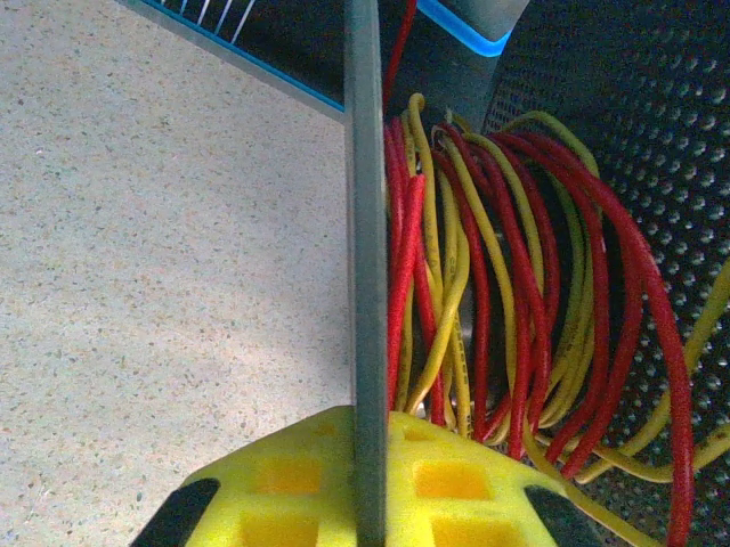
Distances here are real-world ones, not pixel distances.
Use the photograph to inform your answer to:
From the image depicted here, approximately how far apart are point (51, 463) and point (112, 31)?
35.9 centimetres

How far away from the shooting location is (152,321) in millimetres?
343

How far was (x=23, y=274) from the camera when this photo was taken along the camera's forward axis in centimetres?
30.4

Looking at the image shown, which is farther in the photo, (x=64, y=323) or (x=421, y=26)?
(x=421, y=26)

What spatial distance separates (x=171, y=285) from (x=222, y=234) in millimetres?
67

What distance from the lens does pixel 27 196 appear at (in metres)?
0.320

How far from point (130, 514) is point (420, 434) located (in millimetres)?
309

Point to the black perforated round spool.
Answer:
(639, 137)

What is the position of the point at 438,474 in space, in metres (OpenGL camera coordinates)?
(0.012, -0.032, -0.070)

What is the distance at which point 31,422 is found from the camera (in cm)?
28.3

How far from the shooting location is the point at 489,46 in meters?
0.466

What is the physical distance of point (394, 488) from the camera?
0.062 metres

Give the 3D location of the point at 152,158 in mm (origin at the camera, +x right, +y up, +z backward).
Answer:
(-184, 99, -381)

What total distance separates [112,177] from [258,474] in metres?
0.363

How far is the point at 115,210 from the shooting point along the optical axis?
0.352 m

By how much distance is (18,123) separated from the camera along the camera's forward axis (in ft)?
1.084

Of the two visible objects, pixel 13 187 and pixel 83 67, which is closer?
pixel 13 187

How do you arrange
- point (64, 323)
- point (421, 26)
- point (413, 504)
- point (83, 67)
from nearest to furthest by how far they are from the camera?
point (413, 504) < point (64, 323) < point (83, 67) < point (421, 26)
